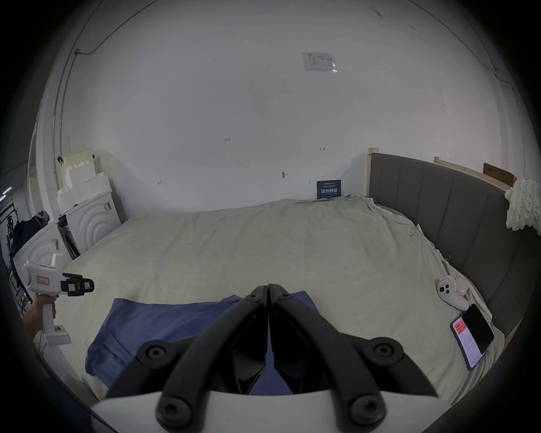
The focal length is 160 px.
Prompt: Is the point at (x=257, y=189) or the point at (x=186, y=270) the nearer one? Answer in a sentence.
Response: Between the point at (x=257, y=189) and the point at (x=186, y=270), the one more in the foreground is the point at (x=186, y=270).

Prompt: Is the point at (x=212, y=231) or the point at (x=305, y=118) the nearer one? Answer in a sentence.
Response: Between the point at (x=212, y=231) and the point at (x=305, y=118), the one more in the foreground is the point at (x=212, y=231).

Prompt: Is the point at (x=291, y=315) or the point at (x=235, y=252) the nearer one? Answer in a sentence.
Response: Between the point at (x=291, y=315) and the point at (x=235, y=252), the one more in the foreground is the point at (x=291, y=315).

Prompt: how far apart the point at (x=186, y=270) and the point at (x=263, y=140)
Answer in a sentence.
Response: The real-world distance between the point at (x=186, y=270) and the point at (x=263, y=140) is approximately 86.0 centimetres.

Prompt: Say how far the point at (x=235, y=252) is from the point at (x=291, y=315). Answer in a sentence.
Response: The actual distance between the point at (x=235, y=252) and the point at (x=291, y=315) is close to 54.3 centimetres.

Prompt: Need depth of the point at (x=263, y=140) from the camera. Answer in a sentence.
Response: The distance from the camera to the point at (x=263, y=140) is 96.2 centimetres.

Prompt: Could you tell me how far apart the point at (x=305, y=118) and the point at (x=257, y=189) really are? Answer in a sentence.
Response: The distance from the point at (x=305, y=118) to the point at (x=257, y=189) is 57.5 centimetres.

